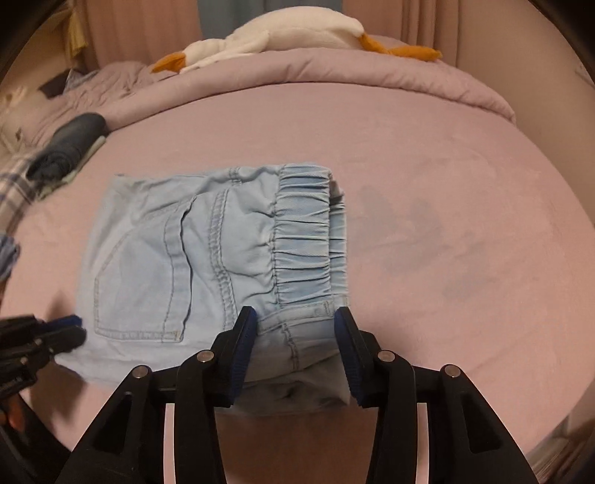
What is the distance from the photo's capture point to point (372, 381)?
0.215 feet

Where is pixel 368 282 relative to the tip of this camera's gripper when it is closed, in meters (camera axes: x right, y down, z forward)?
(0.047, -0.018, 0.014)

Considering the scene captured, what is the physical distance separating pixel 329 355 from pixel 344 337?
0.02 meters

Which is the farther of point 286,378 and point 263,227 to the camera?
point 263,227

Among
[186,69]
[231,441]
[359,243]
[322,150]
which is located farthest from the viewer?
[186,69]

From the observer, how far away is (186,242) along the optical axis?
0.14m

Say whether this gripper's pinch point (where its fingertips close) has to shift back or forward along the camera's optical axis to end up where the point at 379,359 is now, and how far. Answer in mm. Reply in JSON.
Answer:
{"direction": "back", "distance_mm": 58}

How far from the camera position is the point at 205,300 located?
0.13 meters

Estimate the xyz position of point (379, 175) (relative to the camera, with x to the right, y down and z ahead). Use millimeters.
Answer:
(82, -77, 205)

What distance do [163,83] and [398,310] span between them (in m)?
0.67

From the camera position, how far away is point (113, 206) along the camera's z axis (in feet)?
0.57

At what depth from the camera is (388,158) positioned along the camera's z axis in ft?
0.73

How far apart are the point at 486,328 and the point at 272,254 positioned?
0.16 metres

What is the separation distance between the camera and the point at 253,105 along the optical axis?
0.34 m

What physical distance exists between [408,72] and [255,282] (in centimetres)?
57.6

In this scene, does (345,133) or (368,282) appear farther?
(345,133)

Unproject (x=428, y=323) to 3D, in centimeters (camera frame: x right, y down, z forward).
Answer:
(8.5, 4.4, 12.4)

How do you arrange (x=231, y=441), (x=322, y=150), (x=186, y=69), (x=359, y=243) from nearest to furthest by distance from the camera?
(x=231, y=441)
(x=359, y=243)
(x=322, y=150)
(x=186, y=69)

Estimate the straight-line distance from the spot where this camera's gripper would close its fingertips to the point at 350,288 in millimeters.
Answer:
39

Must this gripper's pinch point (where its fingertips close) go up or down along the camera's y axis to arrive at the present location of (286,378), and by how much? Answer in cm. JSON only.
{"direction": "down", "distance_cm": 2.7}

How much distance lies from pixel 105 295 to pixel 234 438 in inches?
5.53

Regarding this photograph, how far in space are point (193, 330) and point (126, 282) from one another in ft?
0.23

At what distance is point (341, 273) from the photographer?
137mm

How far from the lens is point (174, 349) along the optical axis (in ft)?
0.38

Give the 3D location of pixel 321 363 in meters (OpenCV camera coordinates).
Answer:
(0.014, 0.056, 0.108)

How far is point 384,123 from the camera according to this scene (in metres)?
0.28

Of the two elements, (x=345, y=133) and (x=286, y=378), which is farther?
(x=345, y=133)
